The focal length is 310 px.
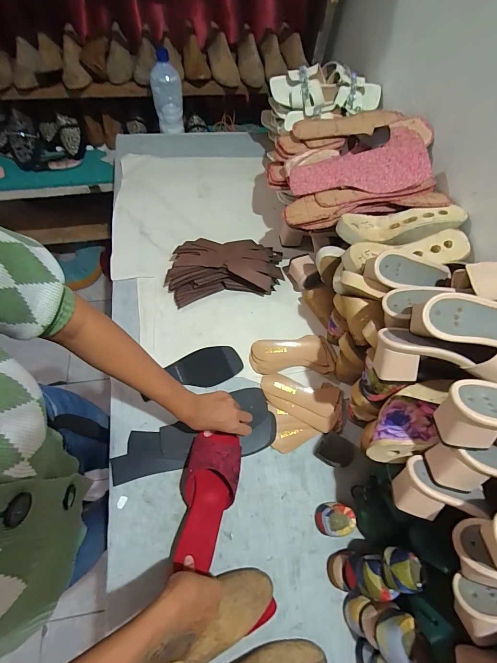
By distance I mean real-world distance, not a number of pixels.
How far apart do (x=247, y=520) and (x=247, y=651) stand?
16.7cm

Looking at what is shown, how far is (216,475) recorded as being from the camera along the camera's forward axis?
1.762 ft

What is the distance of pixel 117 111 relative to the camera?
3.337ft

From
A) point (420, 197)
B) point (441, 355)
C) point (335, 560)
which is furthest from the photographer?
point (420, 197)

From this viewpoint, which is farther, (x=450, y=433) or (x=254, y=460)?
(x=254, y=460)

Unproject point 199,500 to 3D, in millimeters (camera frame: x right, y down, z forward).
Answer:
(-82, 280, 522)

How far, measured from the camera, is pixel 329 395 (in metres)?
0.639

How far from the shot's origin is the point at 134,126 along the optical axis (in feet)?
3.482

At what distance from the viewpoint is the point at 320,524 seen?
1.787ft

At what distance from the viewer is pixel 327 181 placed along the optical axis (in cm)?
63.1

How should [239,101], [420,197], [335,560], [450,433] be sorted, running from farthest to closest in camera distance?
[239,101] → [420,197] → [335,560] → [450,433]

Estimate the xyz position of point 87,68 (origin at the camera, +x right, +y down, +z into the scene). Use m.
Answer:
(-0.445, -0.723, 0.866)

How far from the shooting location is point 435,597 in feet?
1.381

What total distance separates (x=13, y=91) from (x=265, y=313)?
893 millimetres

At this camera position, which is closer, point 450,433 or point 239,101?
point 450,433

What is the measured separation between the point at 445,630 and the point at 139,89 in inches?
51.56

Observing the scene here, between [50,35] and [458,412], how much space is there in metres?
1.270

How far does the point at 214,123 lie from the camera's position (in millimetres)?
1151

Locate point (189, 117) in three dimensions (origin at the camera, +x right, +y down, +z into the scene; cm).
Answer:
(-20.5, -74.7, 109.8)

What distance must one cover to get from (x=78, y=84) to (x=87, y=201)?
33.2 centimetres

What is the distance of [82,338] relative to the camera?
366 mm

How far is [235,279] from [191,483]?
41.3 cm

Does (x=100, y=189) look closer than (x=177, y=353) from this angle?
No
